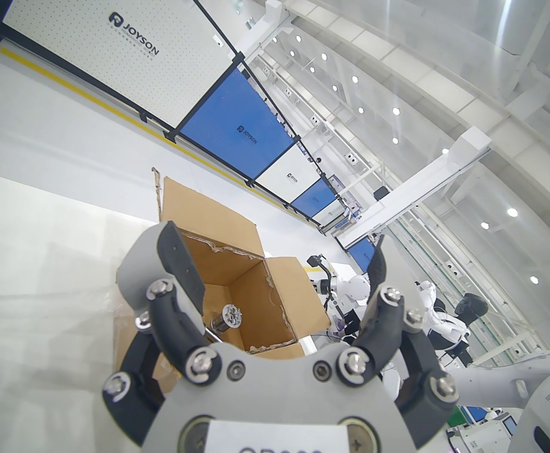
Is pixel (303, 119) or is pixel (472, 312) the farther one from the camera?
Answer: Pixel (303, 119).
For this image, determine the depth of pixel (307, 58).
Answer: Approx. 854 cm.
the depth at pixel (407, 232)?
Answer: Approx. 825 cm.
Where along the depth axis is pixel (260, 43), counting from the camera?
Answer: Approx. 790 cm.
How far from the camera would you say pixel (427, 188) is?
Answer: Approx. 603 cm.
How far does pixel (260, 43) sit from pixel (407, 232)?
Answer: Approx. 971 cm.
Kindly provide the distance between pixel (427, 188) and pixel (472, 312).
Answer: Approx. 564 cm.
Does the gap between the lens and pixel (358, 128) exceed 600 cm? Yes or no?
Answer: Yes.
